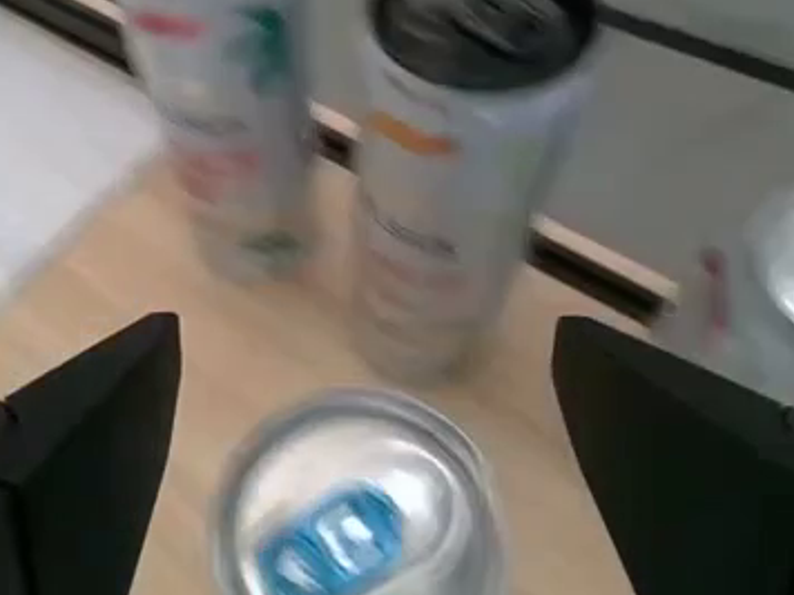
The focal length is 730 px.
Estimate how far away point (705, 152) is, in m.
1.412
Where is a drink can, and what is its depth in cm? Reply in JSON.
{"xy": [480, 10], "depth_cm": 16.8}
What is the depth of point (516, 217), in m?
0.189
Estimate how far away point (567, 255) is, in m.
0.345
